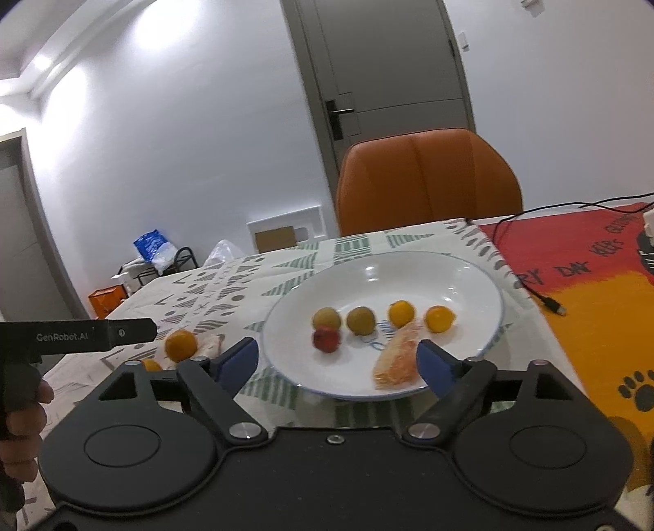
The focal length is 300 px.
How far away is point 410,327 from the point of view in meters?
0.24

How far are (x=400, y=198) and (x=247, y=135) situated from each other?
123.0cm

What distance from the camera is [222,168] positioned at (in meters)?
1.67

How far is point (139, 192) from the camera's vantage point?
5.757 ft

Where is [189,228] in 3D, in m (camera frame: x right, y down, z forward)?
(-0.969, -0.272, 1.846)

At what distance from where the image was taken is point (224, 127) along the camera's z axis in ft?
5.13

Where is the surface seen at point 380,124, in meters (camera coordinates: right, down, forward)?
(0.243, -0.788, 1.509)

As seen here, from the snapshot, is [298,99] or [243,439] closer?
[243,439]

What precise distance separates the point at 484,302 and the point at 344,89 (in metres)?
1.57

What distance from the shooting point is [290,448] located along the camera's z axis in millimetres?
52

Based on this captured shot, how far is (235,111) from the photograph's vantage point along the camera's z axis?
1520mm

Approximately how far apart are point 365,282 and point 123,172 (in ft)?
7.12

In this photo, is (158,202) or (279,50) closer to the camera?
(279,50)

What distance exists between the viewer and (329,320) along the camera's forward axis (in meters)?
0.28

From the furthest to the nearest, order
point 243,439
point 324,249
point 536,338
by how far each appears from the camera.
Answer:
point 324,249, point 536,338, point 243,439

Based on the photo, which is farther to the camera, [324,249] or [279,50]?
[279,50]

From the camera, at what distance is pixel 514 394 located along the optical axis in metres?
0.08

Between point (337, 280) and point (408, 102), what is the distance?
4.892 ft

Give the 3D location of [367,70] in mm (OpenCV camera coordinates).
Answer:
(172, -1073, 1385)

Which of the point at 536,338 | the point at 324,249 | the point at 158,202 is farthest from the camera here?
the point at 158,202

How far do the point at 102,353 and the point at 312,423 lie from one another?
0.36 meters

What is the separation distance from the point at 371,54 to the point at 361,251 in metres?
1.45

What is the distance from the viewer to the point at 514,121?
3.338 ft
